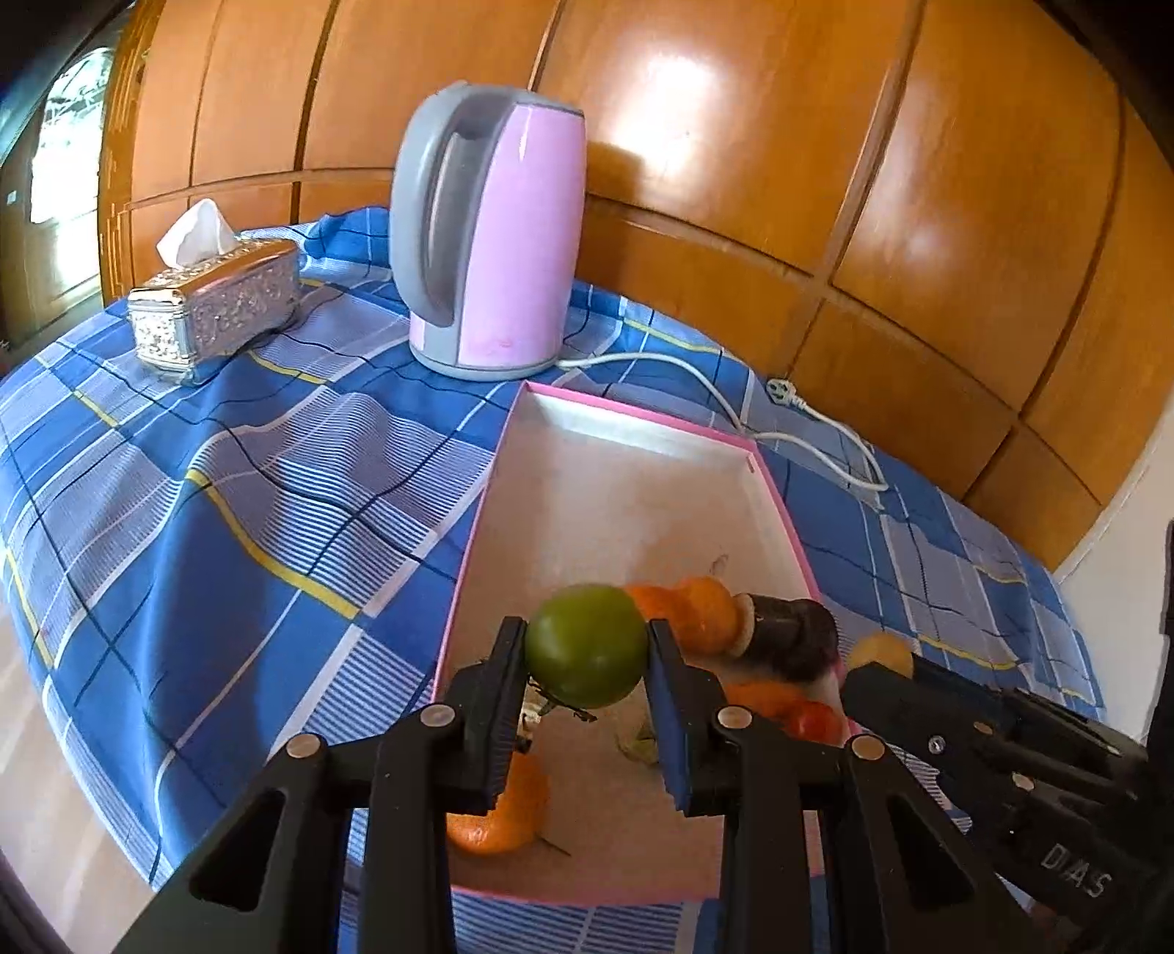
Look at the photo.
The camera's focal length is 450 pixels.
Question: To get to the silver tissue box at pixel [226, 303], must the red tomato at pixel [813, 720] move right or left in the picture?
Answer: Left

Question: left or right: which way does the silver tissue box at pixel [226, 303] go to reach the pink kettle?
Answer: Right

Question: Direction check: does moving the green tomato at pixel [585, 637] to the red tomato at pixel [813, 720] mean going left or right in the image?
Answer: Right

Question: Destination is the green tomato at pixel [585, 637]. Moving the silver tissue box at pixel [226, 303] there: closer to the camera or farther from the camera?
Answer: Closer

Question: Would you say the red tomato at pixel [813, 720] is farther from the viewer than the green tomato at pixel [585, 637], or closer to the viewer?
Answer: Farther

